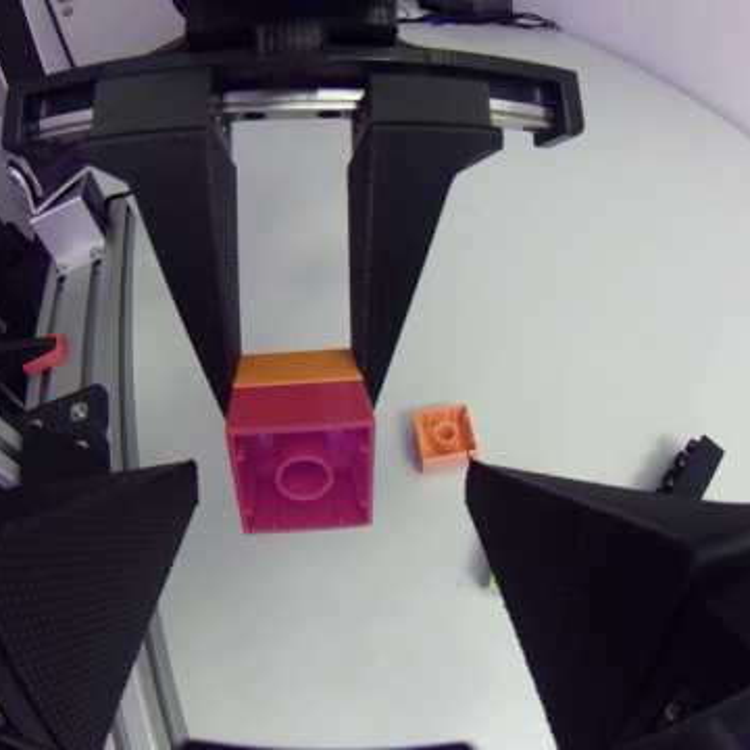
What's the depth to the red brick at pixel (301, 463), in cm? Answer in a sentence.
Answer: The distance between the lens and the red brick at pixel (301, 463) is 12.6 cm.
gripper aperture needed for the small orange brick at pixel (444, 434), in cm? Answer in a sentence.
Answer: The breadth of the small orange brick at pixel (444, 434) is about 3.3 cm.
